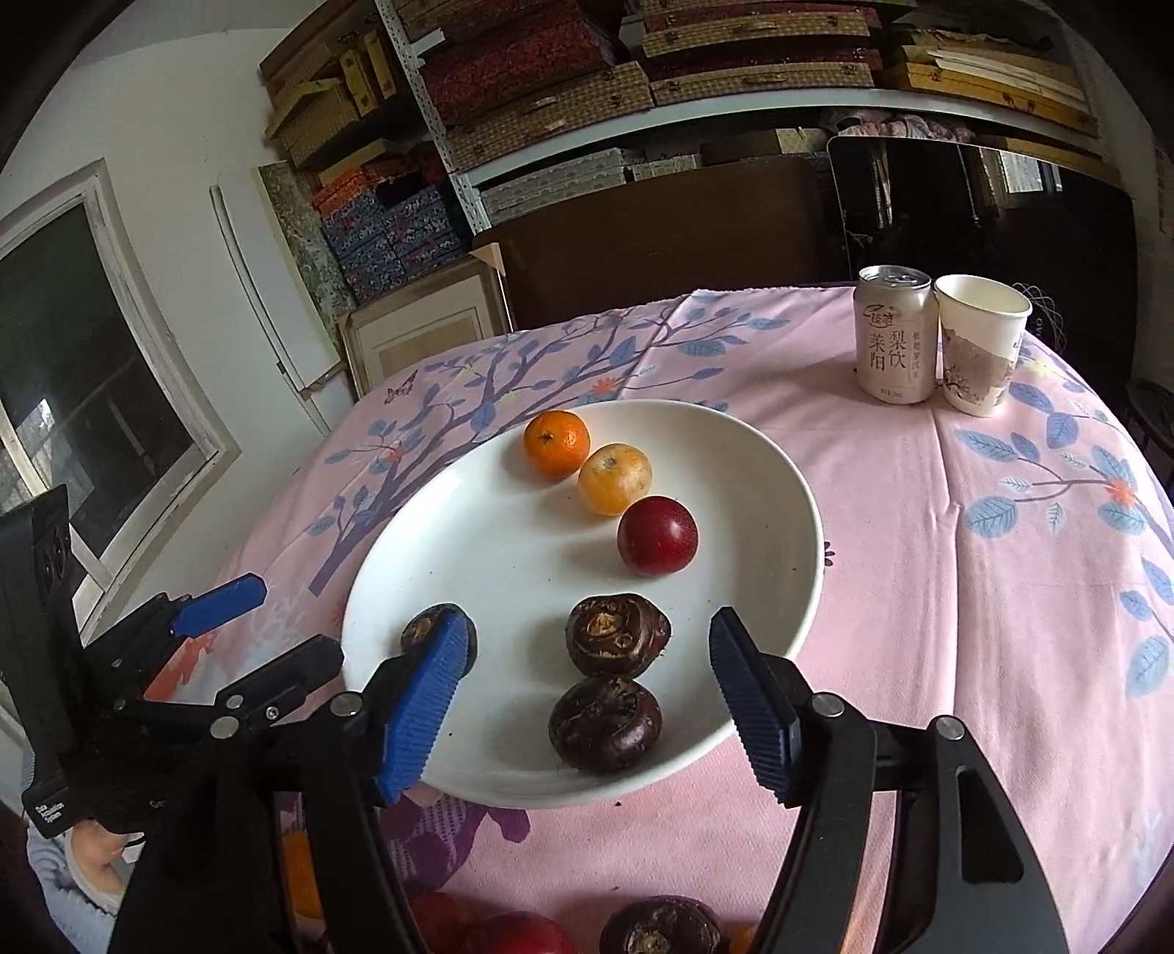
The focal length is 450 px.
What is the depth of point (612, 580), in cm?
23.1
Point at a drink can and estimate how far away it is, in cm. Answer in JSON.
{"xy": [894, 299], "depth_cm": 22.0}
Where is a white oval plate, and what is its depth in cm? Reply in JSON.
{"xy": [503, 544], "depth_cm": 27.7}
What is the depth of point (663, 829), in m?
0.137
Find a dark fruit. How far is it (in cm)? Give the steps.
Pixel: (617, 634)
Edge pixels: (566, 635), (670, 635)
Apparent span = 670 - 566 = 104 px
Real span ≈ 4.4 cm
Distance = focal length * real span / apparent span = 450 * 4.4 / 104 = 19.0 cm
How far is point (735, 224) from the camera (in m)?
0.860
